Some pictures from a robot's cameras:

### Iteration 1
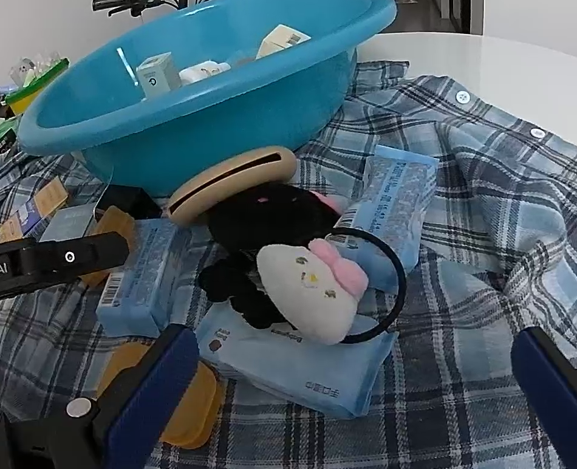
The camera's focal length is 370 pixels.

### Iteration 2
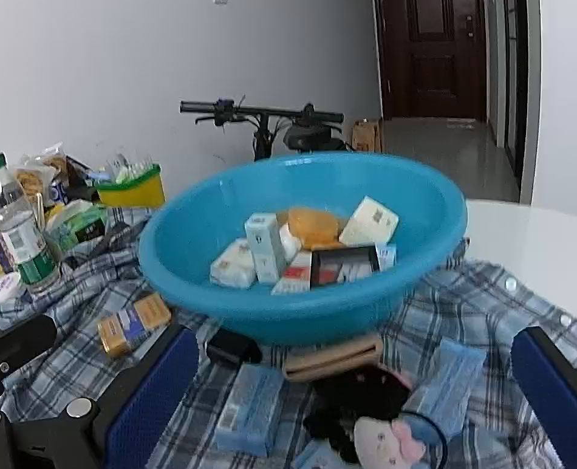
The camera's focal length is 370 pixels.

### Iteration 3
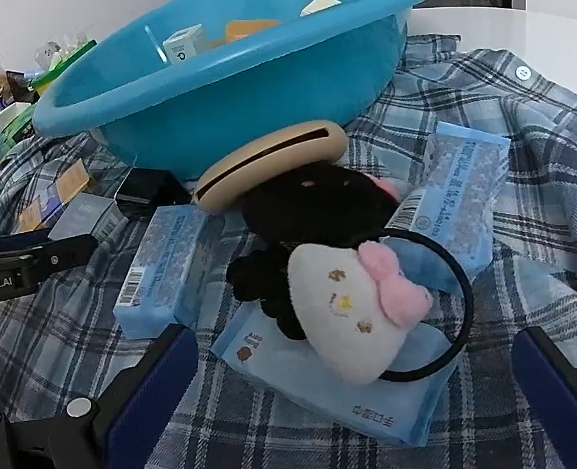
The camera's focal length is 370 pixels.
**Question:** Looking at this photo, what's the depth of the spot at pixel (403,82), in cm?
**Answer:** 26.7 cm

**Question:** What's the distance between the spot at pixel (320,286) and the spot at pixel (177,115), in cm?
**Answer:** 12.4 cm

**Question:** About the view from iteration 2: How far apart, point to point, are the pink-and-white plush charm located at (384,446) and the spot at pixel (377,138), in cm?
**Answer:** 303.4 cm

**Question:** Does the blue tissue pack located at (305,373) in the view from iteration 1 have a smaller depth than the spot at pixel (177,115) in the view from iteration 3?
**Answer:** Yes

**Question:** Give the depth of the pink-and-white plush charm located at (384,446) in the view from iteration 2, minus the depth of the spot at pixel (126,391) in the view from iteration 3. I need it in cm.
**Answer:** 11.0 cm

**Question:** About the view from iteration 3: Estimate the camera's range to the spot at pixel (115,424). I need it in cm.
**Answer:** 6.7 cm

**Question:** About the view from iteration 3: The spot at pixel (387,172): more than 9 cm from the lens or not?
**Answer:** Yes

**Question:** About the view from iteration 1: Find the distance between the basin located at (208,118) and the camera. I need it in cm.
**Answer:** 20.2 cm

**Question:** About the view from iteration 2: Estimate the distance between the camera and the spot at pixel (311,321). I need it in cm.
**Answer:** 29.0 cm

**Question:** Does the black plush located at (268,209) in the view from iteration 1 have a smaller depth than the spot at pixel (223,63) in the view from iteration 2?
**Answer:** Yes

